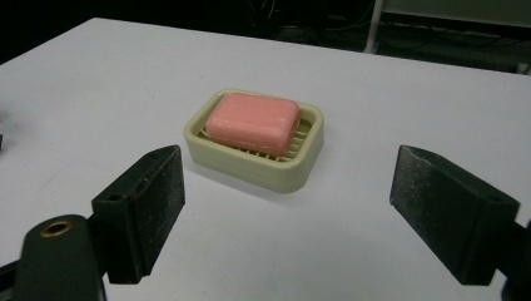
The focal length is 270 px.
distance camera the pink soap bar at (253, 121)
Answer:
about 238 mm
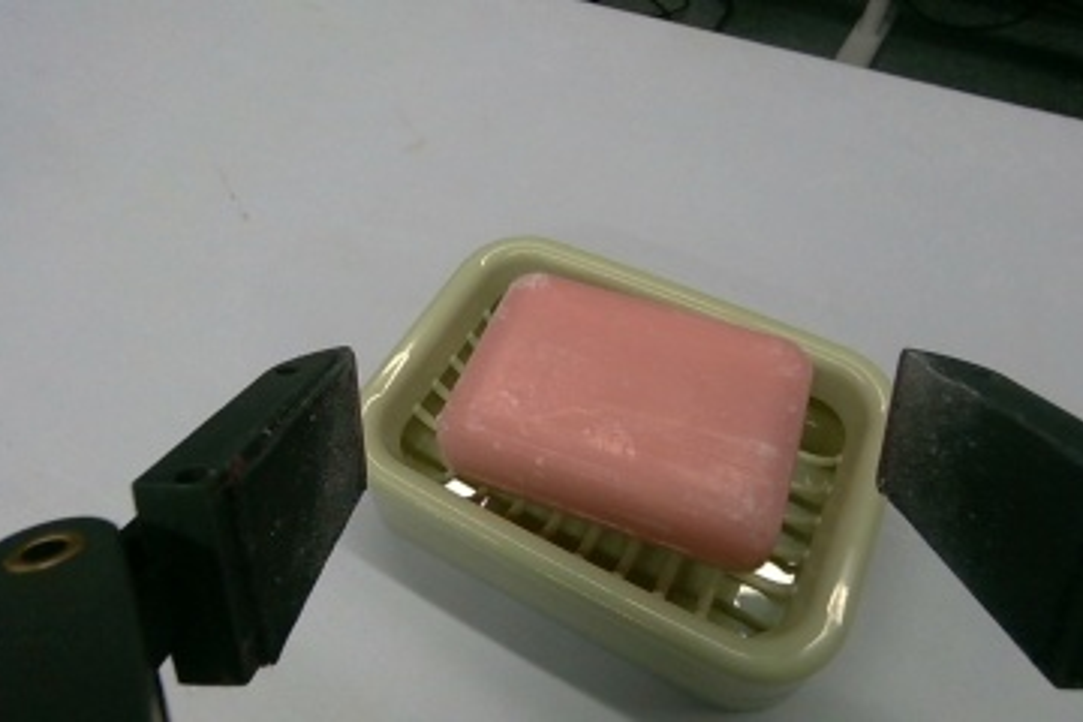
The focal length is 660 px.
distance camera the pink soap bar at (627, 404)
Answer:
about 142 mm
